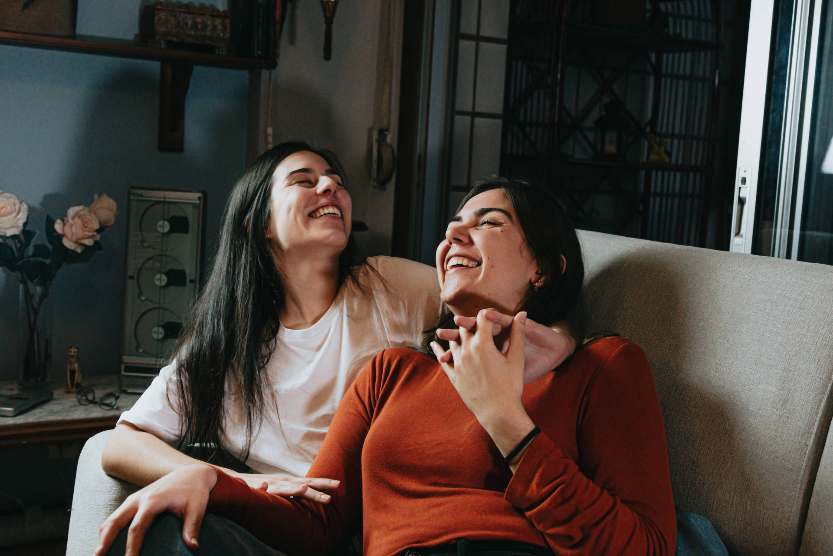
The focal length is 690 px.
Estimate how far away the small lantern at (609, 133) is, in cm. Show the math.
Edge pixels: (612, 100), (610, 159)
Real size ≈ 28.3 cm
Size in pixels = √((612 - 610)² + (159 - 100)²) = 59 px
Depth = focal length × real size / size in pixels = 690 × 28.3 / 59 = 331.0 cm
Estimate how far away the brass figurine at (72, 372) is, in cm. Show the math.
Edge pixels: (76, 345), (72, 394)
Real size ≈ 15.0 cm
Size in pixels = √((76 - 72)² + (394 - 345)²) = 49 px
Depth = focal length × real size / size in pixels = 690 × 15.0 / 49 = 211.2 cm
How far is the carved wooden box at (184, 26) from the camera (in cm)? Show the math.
Edge pixels: (139, 21), (230, 31)
Real size ≈ 28.6 cm
Size in pixels = √((230 - 139)² + (31 - 21)²) = 92 px
Depth = focal length × real size / size in pixels = 690 × 28.6 / 92 = 214.5 cm
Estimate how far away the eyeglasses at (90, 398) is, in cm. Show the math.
Edge pixels: (76, 393), (117, 401)
Real size ≈ 12.6 cm
Size in pixels = √((117 - 76)² + (401 - 393)²) = 42 px
Depth = focal length × real size / size in pixels = 690 × 12.6 / 42 = 207.0 cm
